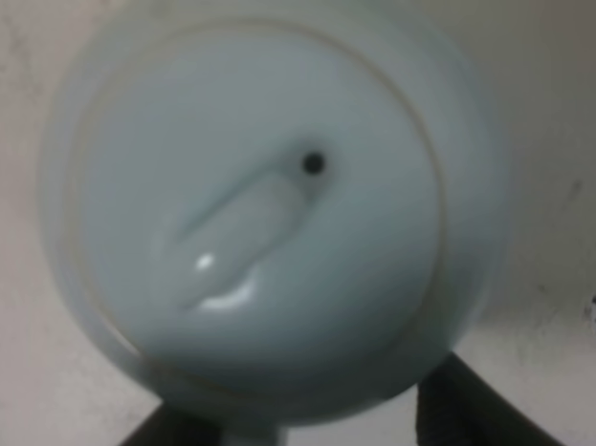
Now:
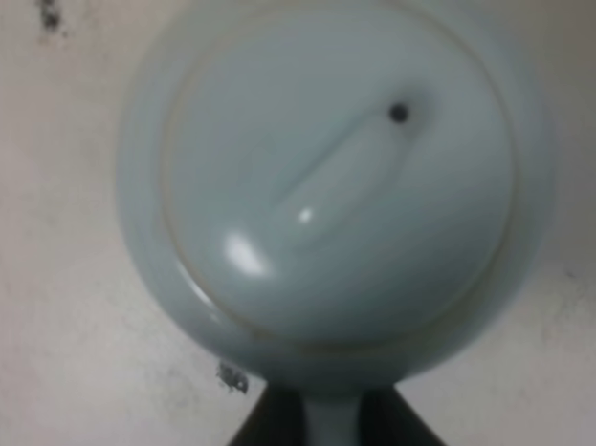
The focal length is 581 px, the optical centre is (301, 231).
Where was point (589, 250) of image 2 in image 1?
[562, 260]
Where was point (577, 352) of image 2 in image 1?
[559, 371]
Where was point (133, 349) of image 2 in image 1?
[89, 394]
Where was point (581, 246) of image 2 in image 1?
[552, 257]
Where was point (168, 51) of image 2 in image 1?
[98, 78]
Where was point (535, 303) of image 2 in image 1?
[508, 320]
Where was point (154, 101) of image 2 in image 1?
[86, 132]
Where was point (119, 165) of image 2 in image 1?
[57, 202]
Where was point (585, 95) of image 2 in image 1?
[543, 94]
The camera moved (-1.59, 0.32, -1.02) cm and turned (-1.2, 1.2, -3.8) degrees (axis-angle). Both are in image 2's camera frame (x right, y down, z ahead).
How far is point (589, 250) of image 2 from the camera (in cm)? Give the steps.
Match in image 1: (562, 260)
Lens distortion: small
Without the rotation = (562, 260) rotated by (1.2, -1.2, 3.8) degrees = (545, 264)
Shift in x = 545 - 589 = -44 px
Pixels from centre = 545 - 301 = 244 px
Depth = (focal length · move right - pixels from centre · move ahead) / shift = (581 · (-1.59) - 244 · (-1.02)) / (-44) = (-923.79 - (-248.88)) / (-44) = -674.91 / (-44) = 15.3 cm
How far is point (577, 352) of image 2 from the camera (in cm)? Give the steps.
Match in image 1: (559, 371)
Lens distortion: small
Without the rotation = (559, 371) rotated by (1.2, -1.2, 3.8) degrees = (534, 373)
Shift in x = 534 - 577 = -43 px
Pixels from centre = 534 - 301 = 233 px
Depth = (focal length · move right - pixels from centre · move ahead) / shift = (581 · (-1.59) - 233 · (-1.02)) / (-43) = (-923.79 - (-237.66)) / (-43) = -686.13 / (-43) = 16.0 cm
